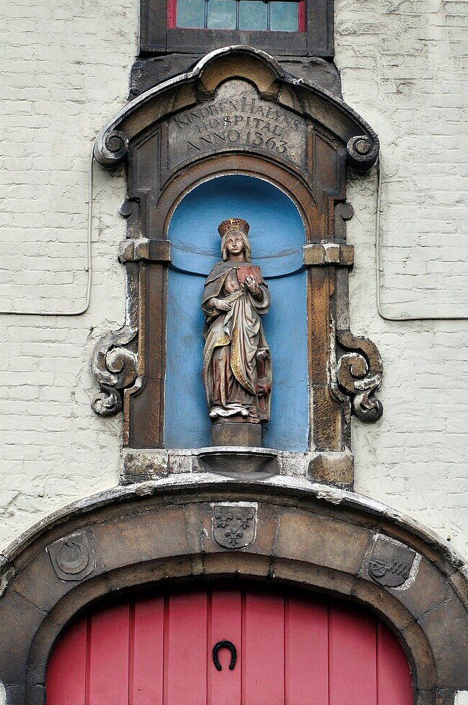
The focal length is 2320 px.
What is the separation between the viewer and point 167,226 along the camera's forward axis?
43.0ft

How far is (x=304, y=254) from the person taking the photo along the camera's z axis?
42.8ft

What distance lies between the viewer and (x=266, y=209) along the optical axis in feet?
44.8

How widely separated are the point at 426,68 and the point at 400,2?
46cm

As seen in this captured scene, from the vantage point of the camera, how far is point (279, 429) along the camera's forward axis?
1300 centimetres

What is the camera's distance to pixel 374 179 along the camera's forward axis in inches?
526

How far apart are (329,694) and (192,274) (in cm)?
261

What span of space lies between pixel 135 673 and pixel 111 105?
3317 mm

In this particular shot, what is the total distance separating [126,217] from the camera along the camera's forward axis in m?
13.1

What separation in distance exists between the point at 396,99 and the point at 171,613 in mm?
3328

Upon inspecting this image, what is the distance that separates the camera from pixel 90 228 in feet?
42.7

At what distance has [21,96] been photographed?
43.7ft

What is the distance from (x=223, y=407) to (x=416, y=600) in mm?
1480

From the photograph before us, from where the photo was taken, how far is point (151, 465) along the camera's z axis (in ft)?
40.6

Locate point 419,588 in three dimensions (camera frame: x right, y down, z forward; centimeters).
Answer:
(98, 124, 1221)

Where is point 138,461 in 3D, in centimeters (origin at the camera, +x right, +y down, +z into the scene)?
(-51, 58, 1235)

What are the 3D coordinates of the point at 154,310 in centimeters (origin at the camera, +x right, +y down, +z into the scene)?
(-44, -23, 1282)

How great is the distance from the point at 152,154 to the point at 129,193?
30cm
